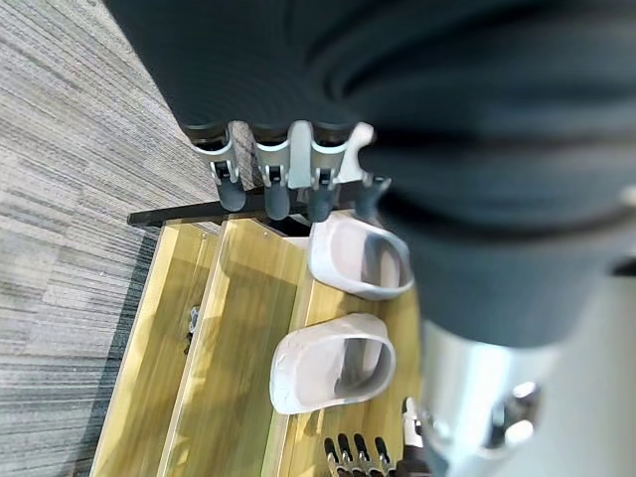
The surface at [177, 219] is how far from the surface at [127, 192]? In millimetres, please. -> 174
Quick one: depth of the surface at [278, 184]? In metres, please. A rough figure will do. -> 0.16
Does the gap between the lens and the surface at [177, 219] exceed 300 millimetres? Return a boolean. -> true
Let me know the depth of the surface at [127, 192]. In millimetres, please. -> 565
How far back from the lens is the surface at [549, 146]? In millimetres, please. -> 50
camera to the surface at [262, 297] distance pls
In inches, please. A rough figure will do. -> 19
